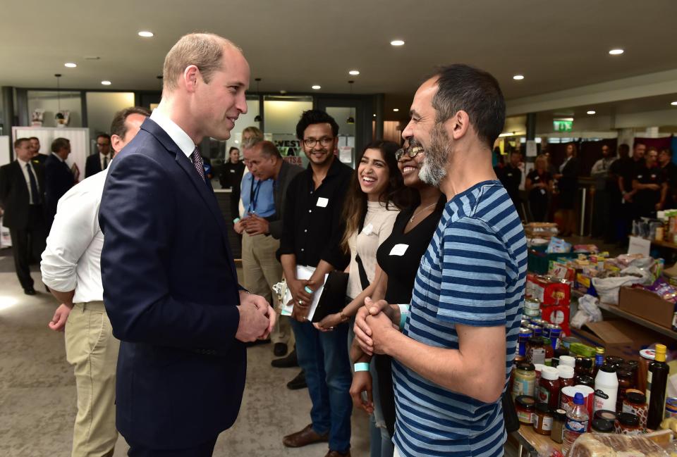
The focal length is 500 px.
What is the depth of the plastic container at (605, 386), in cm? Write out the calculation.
Edges: (607, 364), (604, 410)
Real size ≈ 15.1 cm
Size in the image = √((607 - 604)² + (410 - 364)²) = 46 px
Depth = focal length × real size / size in the image = 500 × 15.1 / 46 = 164.1 cm
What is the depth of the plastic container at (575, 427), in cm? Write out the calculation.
Edges: (578, 392), (567, 454)
Real size ≈ 19.4 cm
Size in the image = √((578 - 567)² + (454 - 392)²) = 63 px
Depth = focal length × real size / size in the image = 500 × 19.4 / 63 = 154.0 cm
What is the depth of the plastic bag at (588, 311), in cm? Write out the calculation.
Edges: (585, 294), (585, 325)
Real size ≈ 19.9 cm
Size in the image = 325 - 294 = 31 px
Depth = focal length × real size / size in the image = 500 × 19.9 / 31 = 321.0 cm
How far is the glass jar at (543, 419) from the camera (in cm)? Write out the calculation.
Edges: (544, 403), (541, 434)
Real size ≈ 10.3 cm
Size in the image = √((544 - 541)² + (434 - 403)²) = 31 px
Depth = focal length × real size / size in the image = 500 × 10.3 / 31 = 166.1 cm
